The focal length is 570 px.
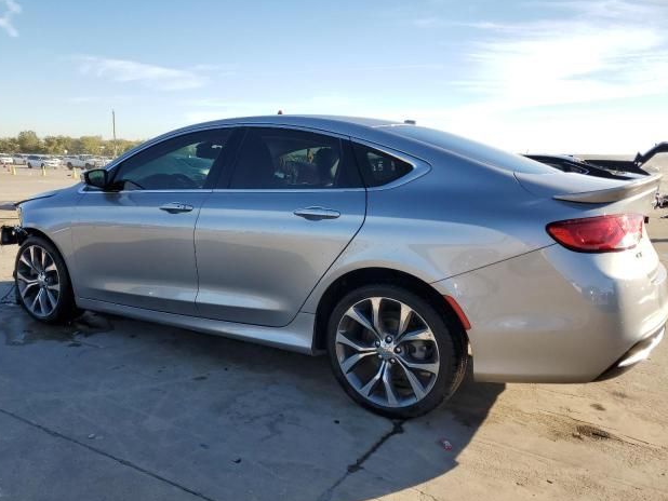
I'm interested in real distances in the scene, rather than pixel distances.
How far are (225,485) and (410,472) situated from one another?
85cm

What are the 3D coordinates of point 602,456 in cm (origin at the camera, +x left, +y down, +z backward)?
(-134, 103, -285)

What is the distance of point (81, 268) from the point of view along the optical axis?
14.4 feet

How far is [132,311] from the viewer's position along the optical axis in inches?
164

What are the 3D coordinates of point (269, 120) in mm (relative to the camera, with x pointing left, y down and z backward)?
(423, -858, -3743)

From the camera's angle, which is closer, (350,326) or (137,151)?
(350,326)

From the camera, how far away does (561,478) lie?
8.66ft

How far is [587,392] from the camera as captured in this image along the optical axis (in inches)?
142

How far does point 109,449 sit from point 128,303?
1.57m

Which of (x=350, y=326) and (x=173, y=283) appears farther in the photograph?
(x=173, y=283)

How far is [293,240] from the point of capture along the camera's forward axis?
3.29 metres

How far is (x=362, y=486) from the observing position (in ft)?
8.35

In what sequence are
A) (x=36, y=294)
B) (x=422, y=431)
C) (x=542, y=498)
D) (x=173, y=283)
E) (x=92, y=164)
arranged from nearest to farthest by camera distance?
(x=542, y=498), (x=422, y=431), (x=173, y=283), (x=36, y=294), (x=92, y=164)

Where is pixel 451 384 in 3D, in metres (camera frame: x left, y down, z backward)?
(-0.61, 0.71, -2.98)

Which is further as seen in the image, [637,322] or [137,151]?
[137,151]

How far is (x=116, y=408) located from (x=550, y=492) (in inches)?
90.9

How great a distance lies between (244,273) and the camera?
11.6ft

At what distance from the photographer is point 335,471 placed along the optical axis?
8.70 ft

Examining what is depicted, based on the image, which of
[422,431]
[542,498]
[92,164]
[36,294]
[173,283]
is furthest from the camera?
[92,164]

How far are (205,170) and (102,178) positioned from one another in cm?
98

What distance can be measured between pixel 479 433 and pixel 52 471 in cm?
212

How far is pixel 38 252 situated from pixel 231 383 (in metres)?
2.22

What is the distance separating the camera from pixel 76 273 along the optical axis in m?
4.42
